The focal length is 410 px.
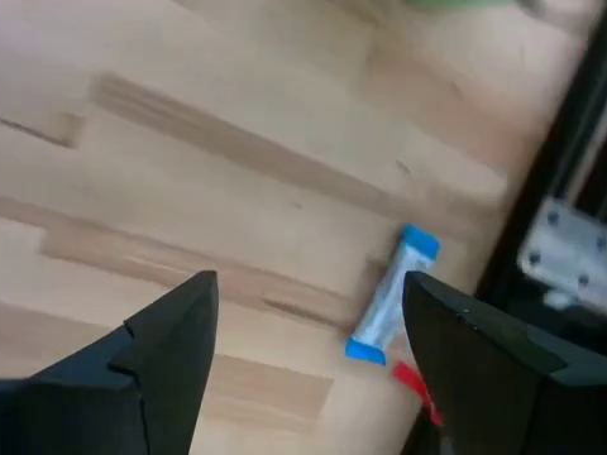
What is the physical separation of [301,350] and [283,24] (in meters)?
0.197

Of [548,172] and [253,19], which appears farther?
[548,172]

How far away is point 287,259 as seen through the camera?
253 mm

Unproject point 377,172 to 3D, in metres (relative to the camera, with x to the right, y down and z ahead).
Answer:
(0.046, -0.034, 0.260)

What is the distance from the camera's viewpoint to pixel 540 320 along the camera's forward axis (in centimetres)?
26.0

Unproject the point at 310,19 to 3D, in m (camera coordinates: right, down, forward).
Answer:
(0.004, -0.115, 0.227)

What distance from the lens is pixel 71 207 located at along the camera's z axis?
208 mm

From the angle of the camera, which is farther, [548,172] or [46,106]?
[548,172]

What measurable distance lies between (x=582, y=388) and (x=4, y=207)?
23.6cm

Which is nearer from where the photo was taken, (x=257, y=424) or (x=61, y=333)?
(x=61, y=333)

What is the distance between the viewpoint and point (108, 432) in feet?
0.166

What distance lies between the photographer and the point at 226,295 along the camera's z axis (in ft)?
0.806

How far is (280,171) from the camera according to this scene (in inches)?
9.45

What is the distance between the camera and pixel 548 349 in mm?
67

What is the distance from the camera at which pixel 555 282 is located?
0.279 meters

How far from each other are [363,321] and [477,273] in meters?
0.096

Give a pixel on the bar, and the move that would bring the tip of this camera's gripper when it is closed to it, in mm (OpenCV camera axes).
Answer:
[386, 300], offset (48, 29, 160)

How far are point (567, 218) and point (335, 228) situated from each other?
0.165m
